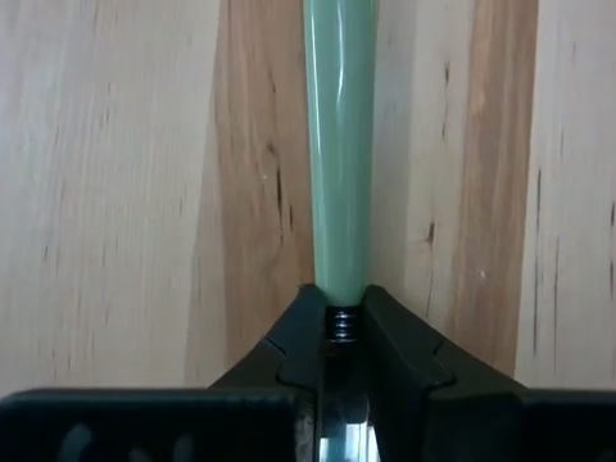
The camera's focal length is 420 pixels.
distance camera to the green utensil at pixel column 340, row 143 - 9.0 cm
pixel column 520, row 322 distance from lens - 10.3 cm
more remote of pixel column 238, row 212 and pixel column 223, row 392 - Pixel column 238, row 212
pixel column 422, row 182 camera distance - 10.4 cm
